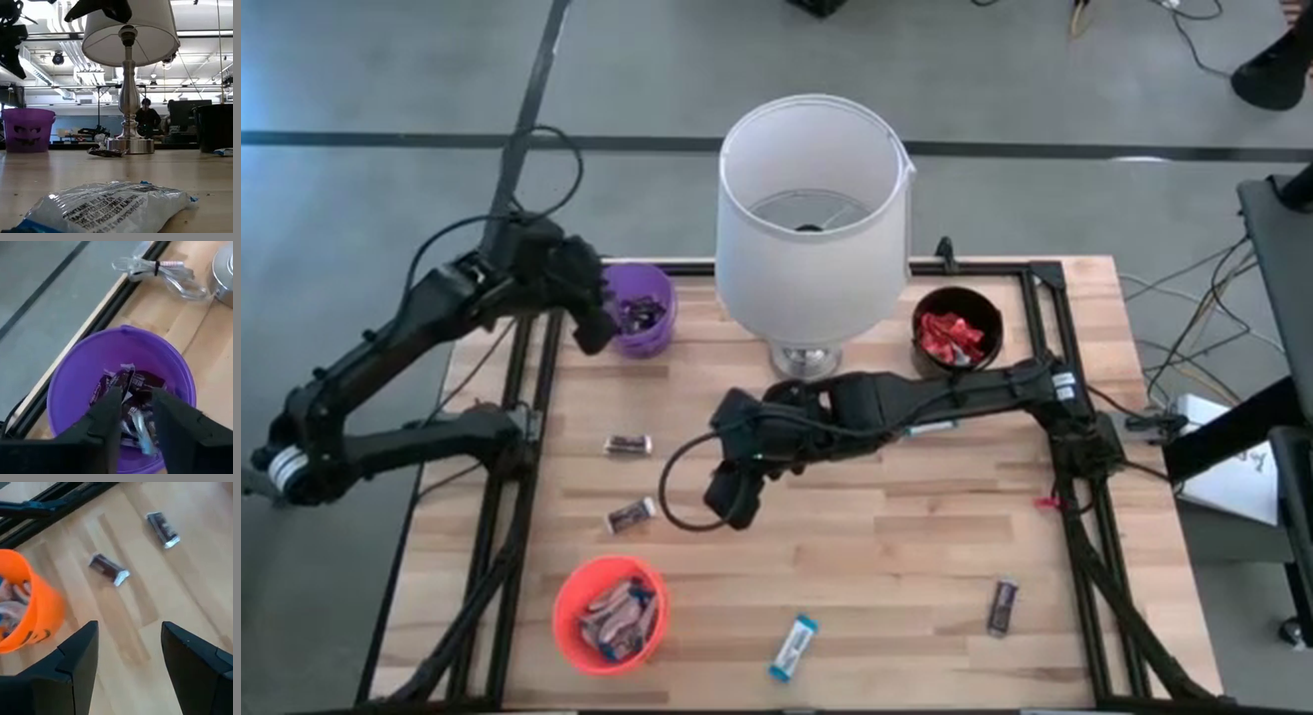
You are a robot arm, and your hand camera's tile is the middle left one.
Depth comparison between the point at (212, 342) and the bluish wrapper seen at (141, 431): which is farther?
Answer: the point at (212, 342)
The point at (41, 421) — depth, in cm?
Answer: 32.6cm
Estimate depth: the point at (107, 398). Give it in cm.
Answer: 9.0cm
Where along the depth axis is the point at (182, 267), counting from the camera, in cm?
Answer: 34.5cm
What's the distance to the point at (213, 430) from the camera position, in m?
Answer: 0.063m
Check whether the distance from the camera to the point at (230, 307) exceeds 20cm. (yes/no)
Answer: yes
